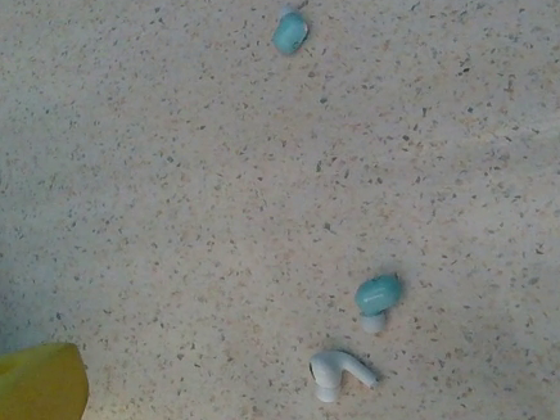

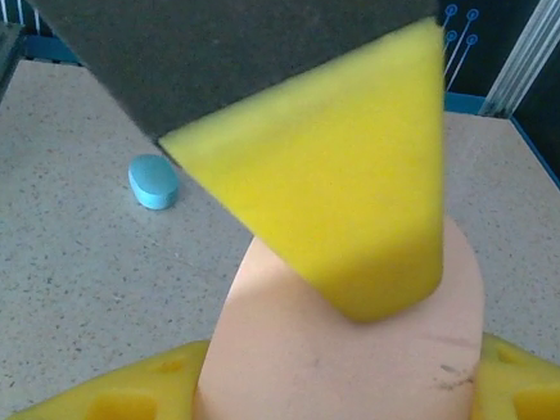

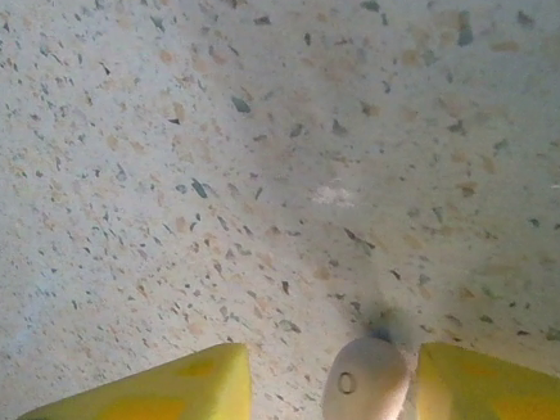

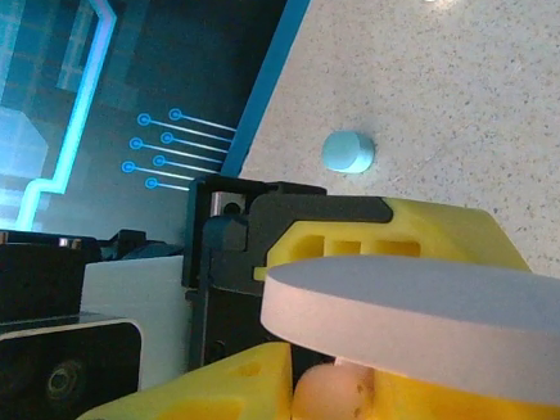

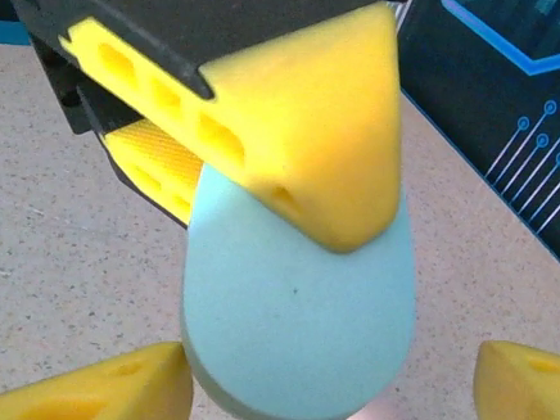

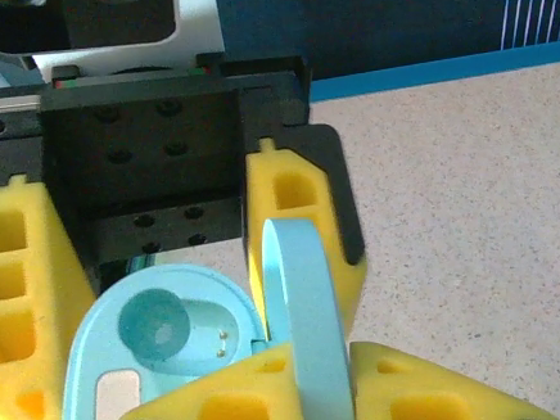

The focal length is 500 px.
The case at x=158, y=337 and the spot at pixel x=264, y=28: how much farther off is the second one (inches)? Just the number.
23.5
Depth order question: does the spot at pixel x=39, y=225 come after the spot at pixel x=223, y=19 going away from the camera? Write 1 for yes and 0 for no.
0
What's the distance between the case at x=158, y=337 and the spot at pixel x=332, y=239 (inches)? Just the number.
1.8
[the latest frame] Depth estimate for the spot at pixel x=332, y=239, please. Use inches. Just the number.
4.9
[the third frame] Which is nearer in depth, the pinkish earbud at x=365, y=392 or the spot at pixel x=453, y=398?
spot at pixel x=453, y=398
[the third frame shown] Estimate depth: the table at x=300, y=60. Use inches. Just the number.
3.3
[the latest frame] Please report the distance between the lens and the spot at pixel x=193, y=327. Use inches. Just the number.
4.5
